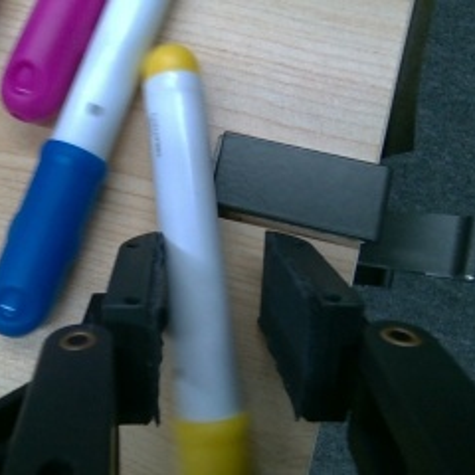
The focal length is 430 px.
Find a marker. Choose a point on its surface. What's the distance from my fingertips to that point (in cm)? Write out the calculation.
Where the fingertips would meet: pixel (209, 262), depth ≈ 11.2 cm
Marker: pixel (48, 222), depth ≈ 10.2 cm
Ahead = object depth - fingertip depth = 10.2 - 11.2 = -1.0 cm
Right of the fingertips ≈ -3.9 cm
Down from the fingertips ≈ -1.0 cm
Distance = √(ahead² + right² + down²) = √((-1.0)² + (-3.9)² + (-1.0)²) = 4.1 cm
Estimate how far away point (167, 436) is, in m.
0.11
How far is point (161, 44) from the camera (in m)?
0.12
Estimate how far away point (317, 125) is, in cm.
11.6
